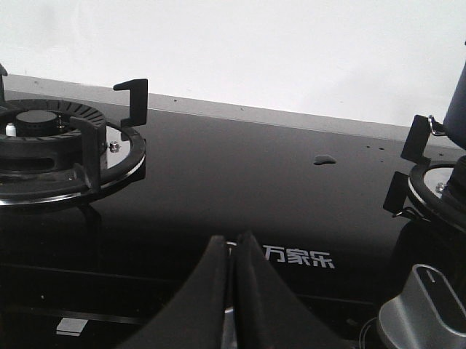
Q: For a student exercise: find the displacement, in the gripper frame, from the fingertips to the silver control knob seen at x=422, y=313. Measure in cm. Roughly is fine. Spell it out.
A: right: nine centimetres, down: five centimetres, forward: three centimetres
